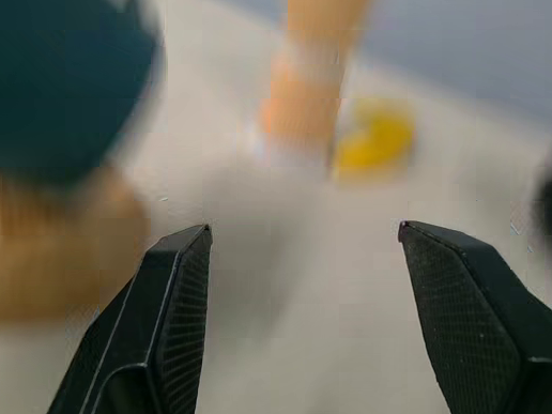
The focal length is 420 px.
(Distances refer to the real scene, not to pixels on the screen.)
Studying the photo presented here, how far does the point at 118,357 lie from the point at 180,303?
14 mm

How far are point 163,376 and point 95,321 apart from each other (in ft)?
0.046

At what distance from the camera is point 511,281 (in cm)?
6.8

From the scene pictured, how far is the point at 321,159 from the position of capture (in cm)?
34.9

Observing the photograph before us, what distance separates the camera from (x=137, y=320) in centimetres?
6.2

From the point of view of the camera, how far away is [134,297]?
0.216 ft

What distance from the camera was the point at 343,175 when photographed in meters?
0.344

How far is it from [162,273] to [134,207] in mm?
196

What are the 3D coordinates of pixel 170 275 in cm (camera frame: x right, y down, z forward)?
(-1.7, 1.1, 6.9)

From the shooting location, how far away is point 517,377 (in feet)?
0.190

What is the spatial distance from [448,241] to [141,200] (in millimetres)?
216

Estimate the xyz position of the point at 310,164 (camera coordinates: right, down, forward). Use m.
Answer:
(0.028, -0.034, 0.344)

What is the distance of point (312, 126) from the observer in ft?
1.058

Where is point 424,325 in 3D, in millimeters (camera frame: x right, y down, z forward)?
(31, 25, 90)

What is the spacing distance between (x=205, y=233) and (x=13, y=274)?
0.148m

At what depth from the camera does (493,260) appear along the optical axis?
0.072 m

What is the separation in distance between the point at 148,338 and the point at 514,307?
54 mm

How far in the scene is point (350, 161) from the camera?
35.5 centimetres
